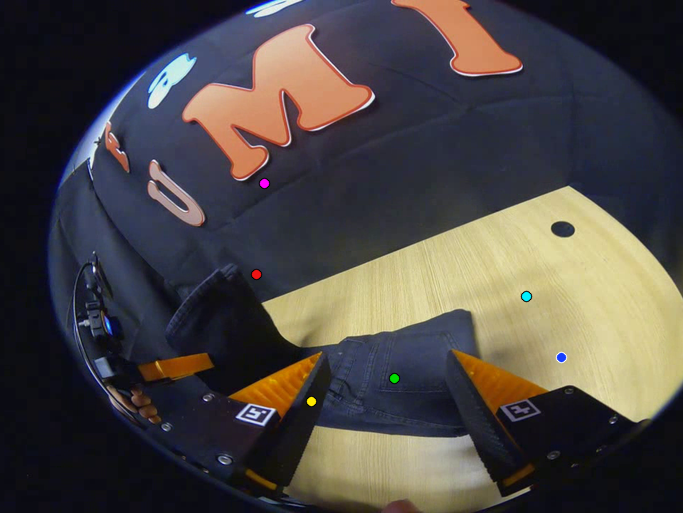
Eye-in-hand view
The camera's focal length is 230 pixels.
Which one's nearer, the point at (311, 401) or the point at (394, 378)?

point at (311, 401)

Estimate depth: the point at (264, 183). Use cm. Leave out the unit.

45.9

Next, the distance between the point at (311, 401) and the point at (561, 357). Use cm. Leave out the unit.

32.0

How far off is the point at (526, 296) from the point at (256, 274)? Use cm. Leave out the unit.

72.8

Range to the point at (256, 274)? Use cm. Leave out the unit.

71.0

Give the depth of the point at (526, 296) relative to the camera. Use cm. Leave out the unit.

27.8

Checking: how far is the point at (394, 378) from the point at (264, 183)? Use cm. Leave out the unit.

48.8

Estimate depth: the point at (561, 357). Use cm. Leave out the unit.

16.6

